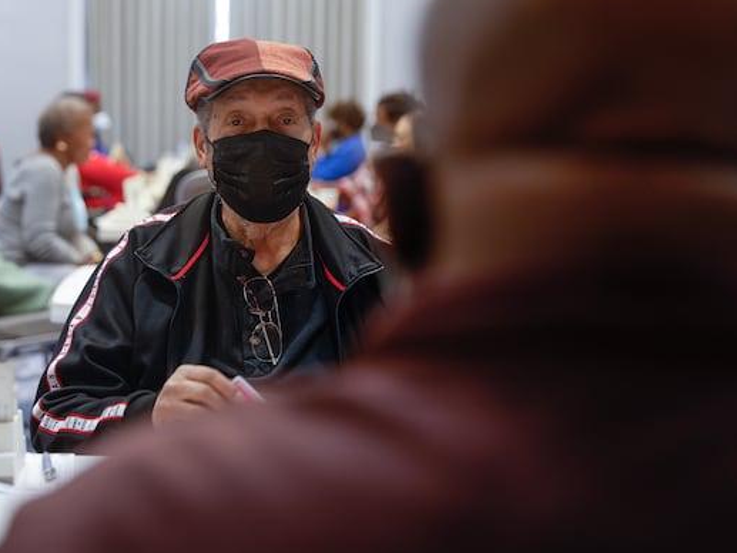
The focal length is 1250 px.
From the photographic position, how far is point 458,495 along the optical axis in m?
0.61

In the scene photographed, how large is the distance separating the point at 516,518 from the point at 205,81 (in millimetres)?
1607

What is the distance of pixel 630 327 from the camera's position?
64 centimetres

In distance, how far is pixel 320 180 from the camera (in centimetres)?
817

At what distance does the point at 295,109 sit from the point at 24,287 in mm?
2479

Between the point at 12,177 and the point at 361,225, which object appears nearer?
the point at 361,225

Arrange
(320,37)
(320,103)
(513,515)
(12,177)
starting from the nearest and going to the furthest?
(513,515) → (320,103) → (12,177) → (320,37)

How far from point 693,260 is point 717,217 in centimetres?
2

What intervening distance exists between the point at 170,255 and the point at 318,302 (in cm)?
26

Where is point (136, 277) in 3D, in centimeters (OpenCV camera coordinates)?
(-38, 0, 206)

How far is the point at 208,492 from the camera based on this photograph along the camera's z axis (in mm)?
636

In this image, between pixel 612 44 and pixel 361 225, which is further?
pixel 361 225

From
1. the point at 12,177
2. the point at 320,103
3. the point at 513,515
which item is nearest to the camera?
the point at 513,515

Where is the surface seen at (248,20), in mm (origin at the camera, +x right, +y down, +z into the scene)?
(-1118, -2390, 11645)

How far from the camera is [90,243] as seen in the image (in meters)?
5.62

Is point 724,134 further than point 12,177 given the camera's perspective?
No

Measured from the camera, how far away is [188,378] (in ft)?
5.61

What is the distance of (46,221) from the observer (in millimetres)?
5298

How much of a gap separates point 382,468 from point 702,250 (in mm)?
197

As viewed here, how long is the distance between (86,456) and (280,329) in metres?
0.40

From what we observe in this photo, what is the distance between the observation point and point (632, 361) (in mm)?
645

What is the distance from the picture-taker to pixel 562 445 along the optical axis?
24.7 inches

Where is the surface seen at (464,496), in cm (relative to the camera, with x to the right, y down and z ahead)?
(5, 11, 61)
